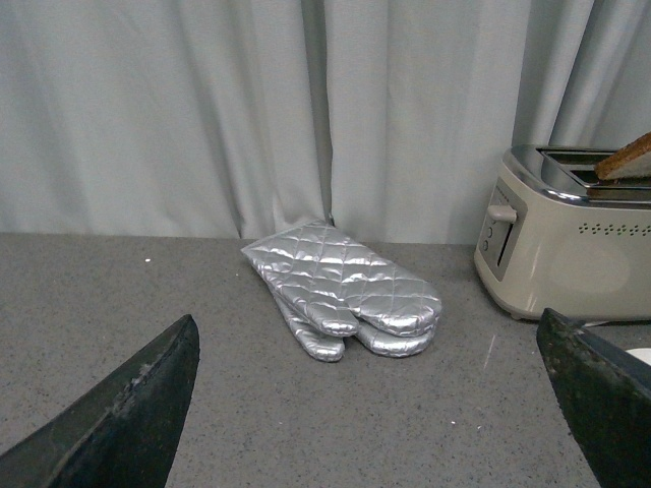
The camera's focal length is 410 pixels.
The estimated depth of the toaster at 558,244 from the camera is 44.5 cm.
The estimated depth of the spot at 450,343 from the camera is 49.1 cm.
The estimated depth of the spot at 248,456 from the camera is 36.0 cm.
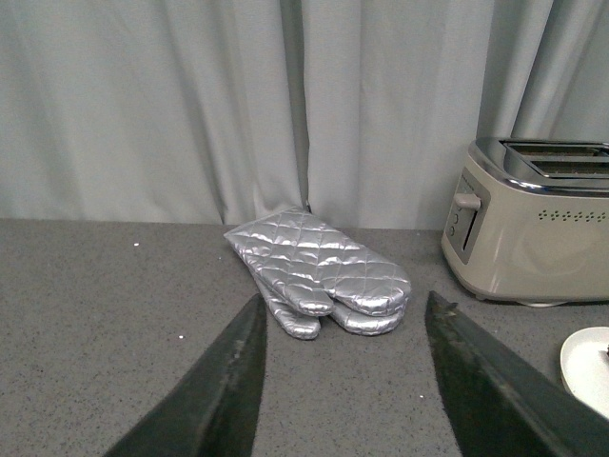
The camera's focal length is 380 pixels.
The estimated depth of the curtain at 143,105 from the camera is 56.3 cm.
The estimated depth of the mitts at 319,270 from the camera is 53.0 cm.
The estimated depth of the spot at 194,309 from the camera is 49.6 cm.
